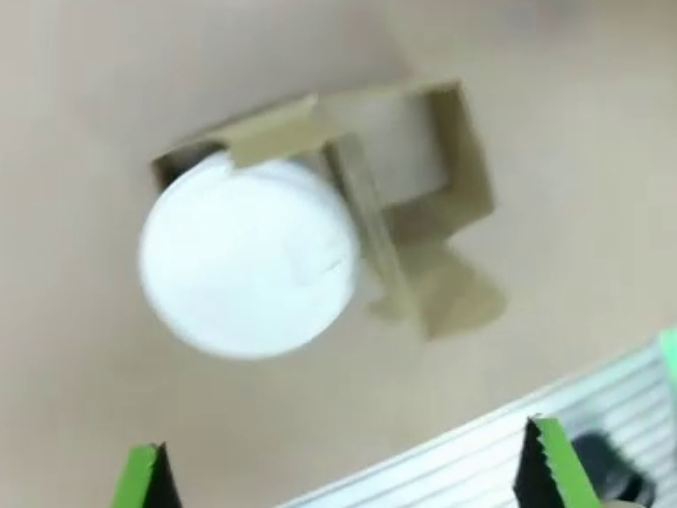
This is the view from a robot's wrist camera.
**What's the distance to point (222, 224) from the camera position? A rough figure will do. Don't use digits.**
twenty-six centimetres

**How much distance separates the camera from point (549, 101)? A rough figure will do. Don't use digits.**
forty-five centimetres

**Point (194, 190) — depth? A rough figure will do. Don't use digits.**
twenty-six centimetres

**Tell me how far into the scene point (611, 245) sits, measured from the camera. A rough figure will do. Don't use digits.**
forty-eight centimetres

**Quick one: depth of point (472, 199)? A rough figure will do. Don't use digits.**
forty-four centimetres

